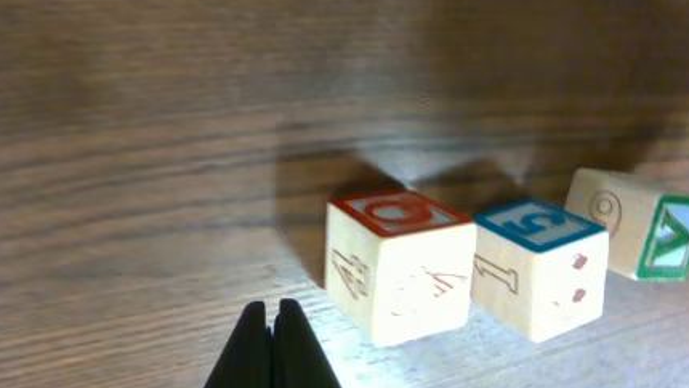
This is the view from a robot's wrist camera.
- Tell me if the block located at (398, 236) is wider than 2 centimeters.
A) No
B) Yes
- B
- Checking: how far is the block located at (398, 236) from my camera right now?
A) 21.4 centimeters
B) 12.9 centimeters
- B
